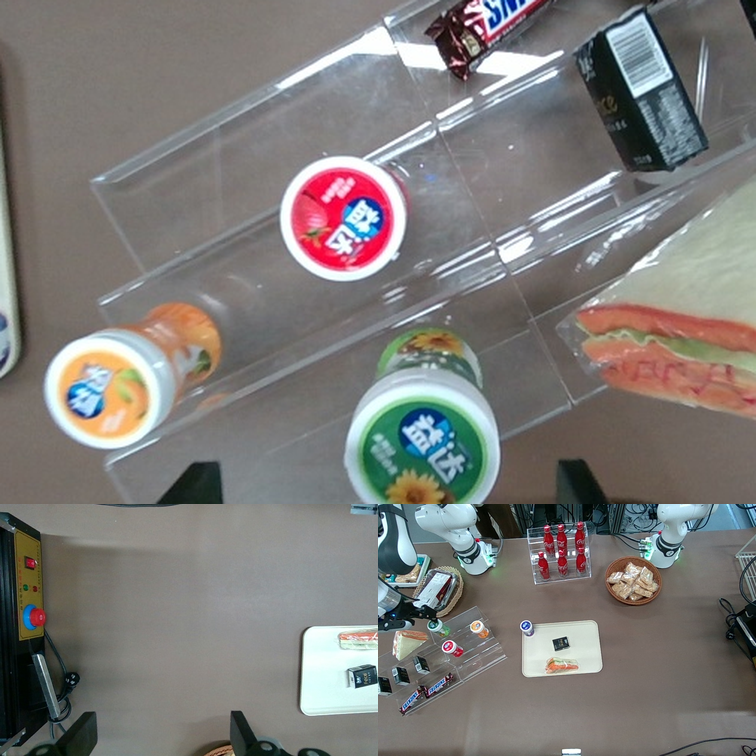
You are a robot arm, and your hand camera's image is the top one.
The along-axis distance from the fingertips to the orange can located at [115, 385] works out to 10.9cm.
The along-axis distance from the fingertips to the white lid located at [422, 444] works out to 4.4cm.
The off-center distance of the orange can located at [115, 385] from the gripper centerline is 13.8cm left.
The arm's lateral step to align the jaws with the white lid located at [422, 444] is 0.6cm right.
